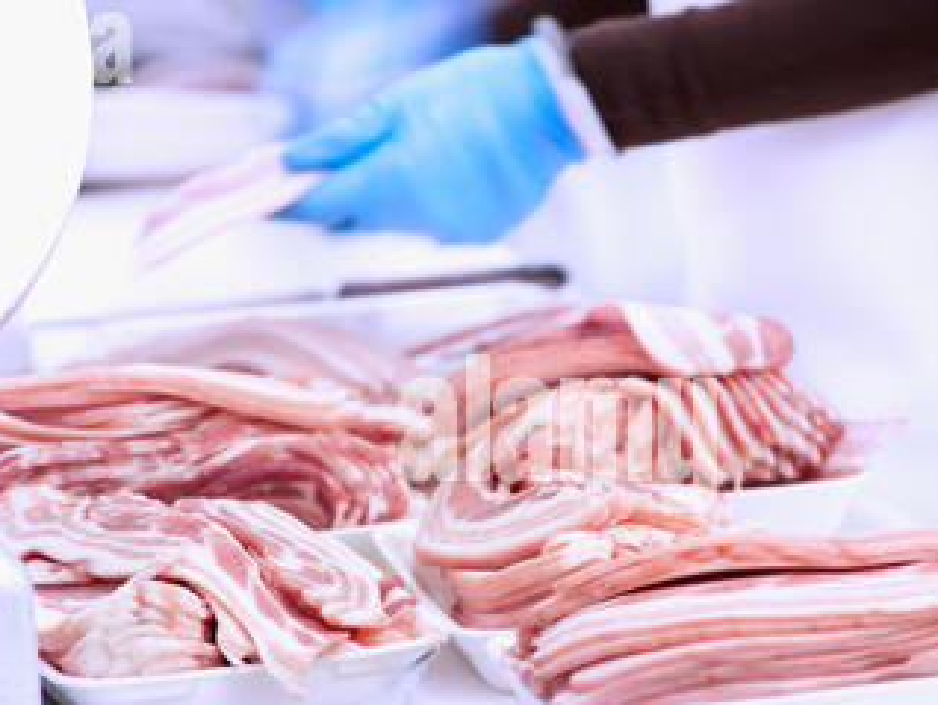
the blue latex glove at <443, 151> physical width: 0.11 m
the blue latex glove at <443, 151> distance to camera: 1.87 m
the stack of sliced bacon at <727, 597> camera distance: 1.25 m
